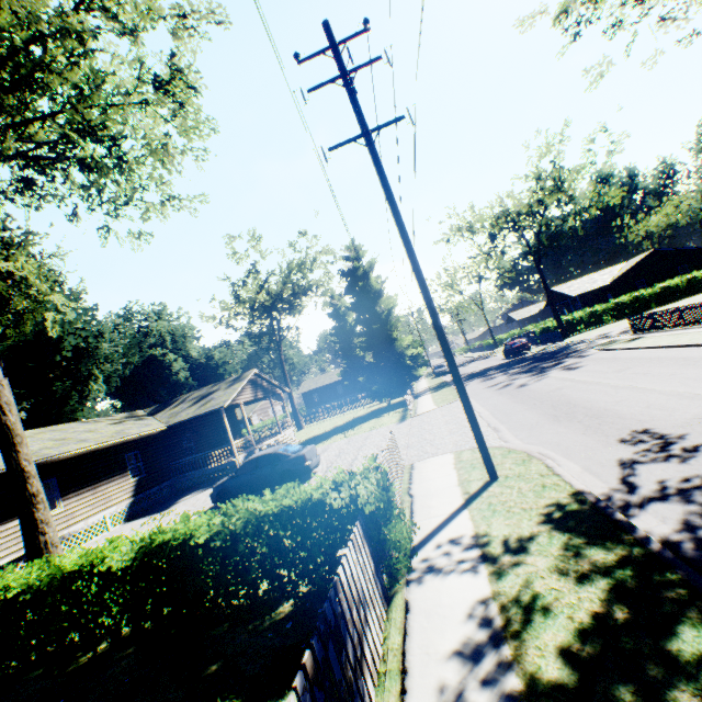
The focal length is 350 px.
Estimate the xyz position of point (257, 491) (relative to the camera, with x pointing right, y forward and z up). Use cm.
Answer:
(-416, 1558, -626)

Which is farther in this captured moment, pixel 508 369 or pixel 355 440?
pixel 508 369

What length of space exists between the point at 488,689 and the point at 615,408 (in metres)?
9.46

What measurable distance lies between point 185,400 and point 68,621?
71.3ft

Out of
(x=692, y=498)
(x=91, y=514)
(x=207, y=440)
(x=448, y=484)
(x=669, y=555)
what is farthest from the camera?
(x=207, y=440)

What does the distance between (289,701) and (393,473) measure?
6.80 m

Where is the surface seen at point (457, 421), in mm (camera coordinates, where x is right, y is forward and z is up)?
(4687, 15383, -3101)

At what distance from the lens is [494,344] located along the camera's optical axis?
2963 inches

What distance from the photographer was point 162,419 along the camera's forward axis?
79.9 ft

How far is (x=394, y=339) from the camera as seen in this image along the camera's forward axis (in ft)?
107

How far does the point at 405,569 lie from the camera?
5.59 metres

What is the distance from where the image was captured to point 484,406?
17031 millimetres

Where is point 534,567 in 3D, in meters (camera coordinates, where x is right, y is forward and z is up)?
(2.43, 4.65, -2.87)

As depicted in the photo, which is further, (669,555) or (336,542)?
(336,542)

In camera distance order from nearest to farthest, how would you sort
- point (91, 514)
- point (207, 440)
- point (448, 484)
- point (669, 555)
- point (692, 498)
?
1. point (669, 555)
2. point (692, 498)
3. point (448, 484)
4. point (91, 514)
5. point (207, 440)

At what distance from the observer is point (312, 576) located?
5.45m

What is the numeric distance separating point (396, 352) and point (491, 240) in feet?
83.5

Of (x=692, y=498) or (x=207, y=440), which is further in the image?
(x=207, y=440)

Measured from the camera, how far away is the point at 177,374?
173 feet

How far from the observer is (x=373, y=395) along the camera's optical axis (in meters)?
32.8

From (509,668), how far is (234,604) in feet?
14.6

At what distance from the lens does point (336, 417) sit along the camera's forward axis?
40812 millimetres

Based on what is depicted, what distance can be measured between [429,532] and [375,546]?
1.78m
